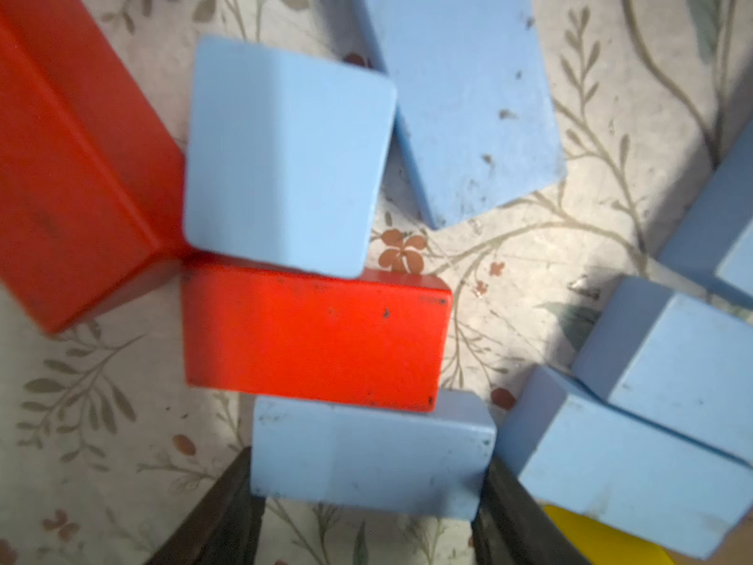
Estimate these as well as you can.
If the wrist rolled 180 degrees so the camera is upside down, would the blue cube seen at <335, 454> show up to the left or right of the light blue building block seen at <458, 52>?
right
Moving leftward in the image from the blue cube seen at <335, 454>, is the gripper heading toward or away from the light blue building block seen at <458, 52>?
away from
